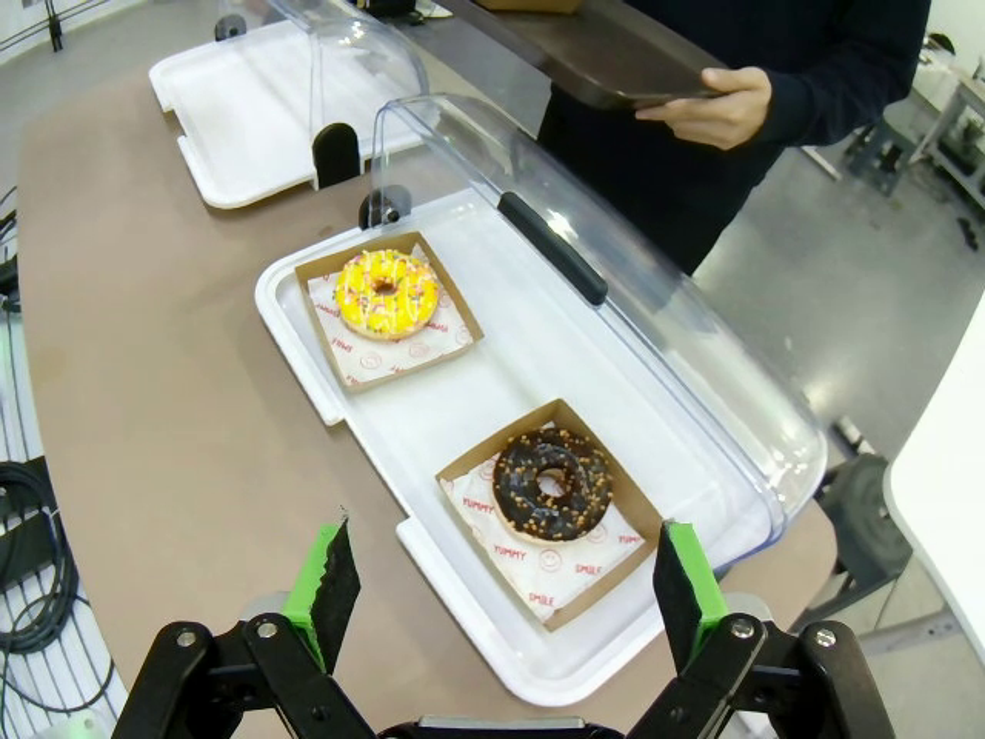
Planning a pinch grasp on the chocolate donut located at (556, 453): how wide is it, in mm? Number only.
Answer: 91
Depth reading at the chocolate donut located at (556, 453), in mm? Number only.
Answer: 426
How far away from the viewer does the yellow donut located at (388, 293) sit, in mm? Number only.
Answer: 497
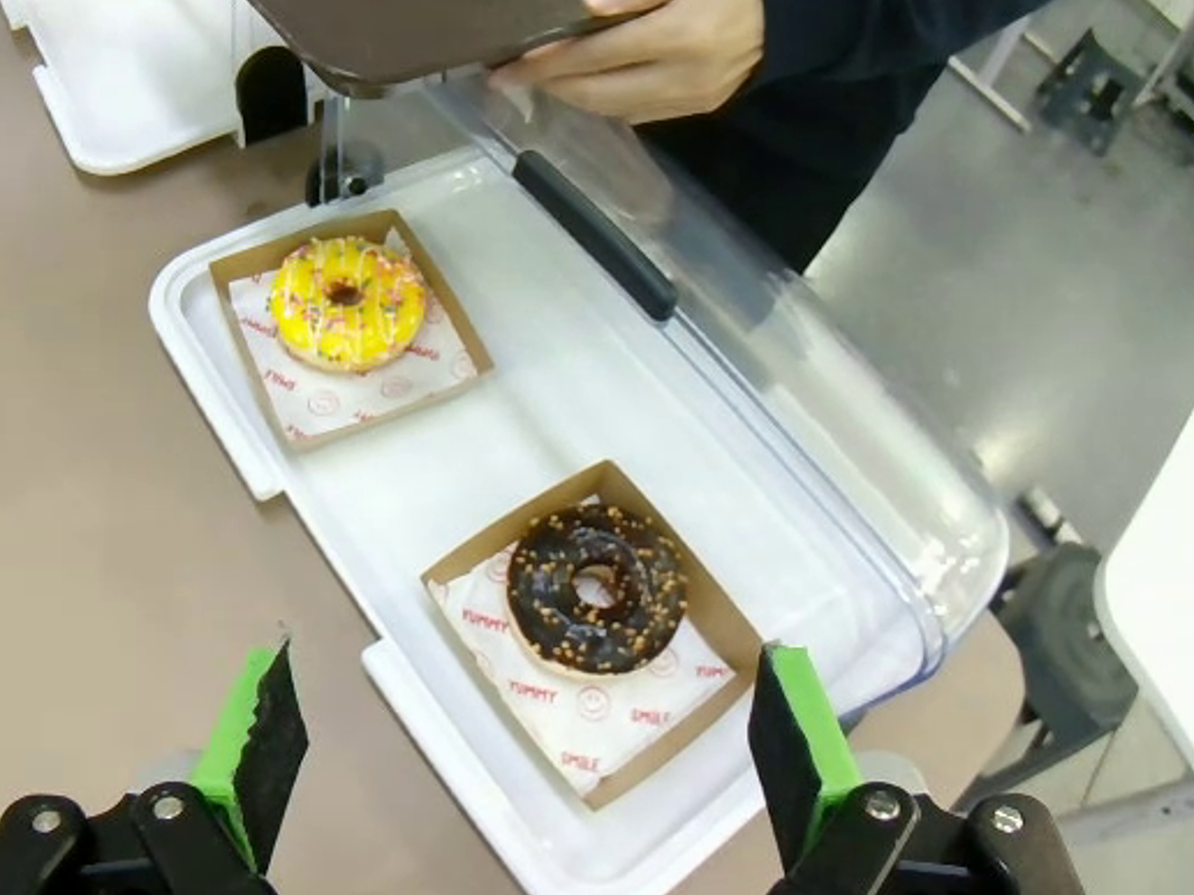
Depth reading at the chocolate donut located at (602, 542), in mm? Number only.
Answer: 426
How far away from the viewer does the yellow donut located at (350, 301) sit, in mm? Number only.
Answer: 499
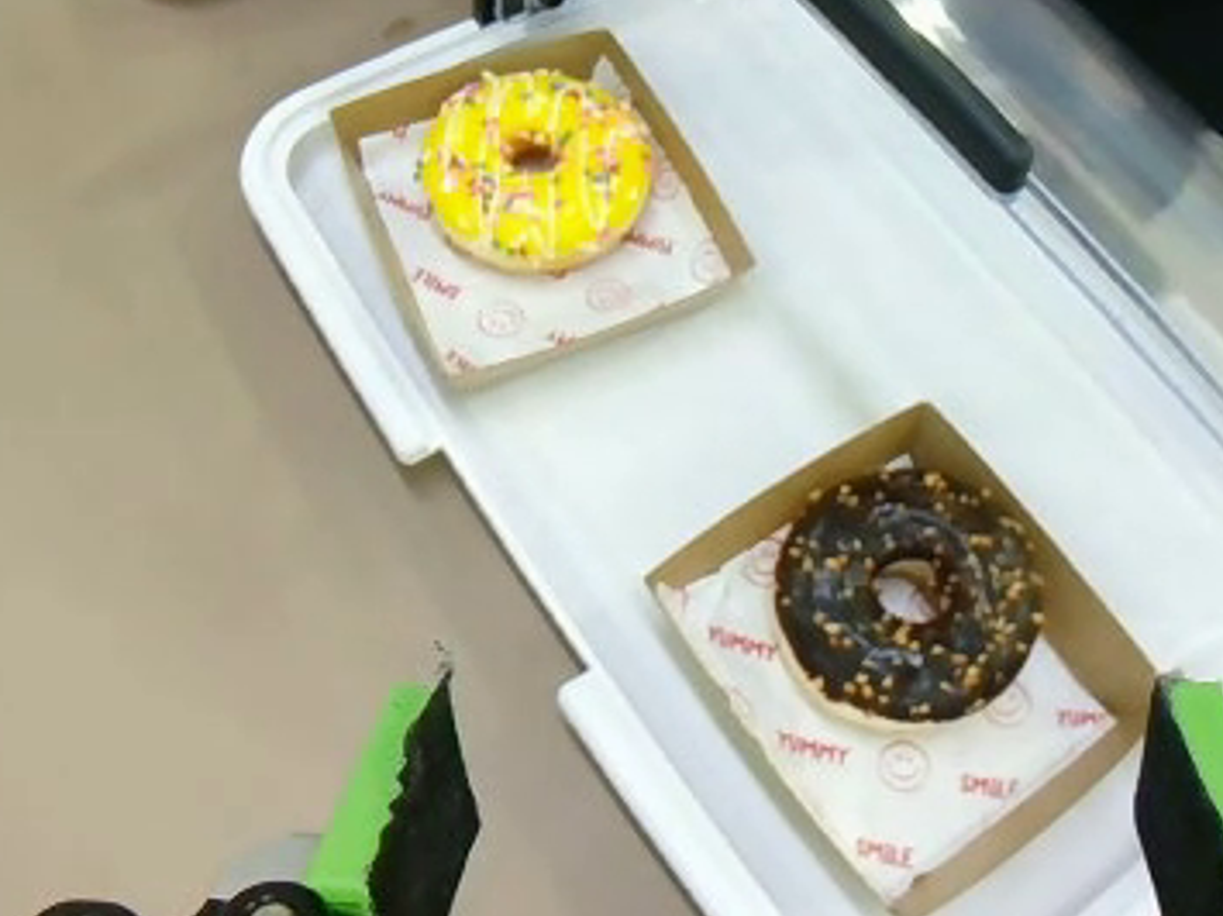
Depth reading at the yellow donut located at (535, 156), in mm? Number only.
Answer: 501
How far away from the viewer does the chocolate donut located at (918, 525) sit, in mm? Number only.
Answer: 425
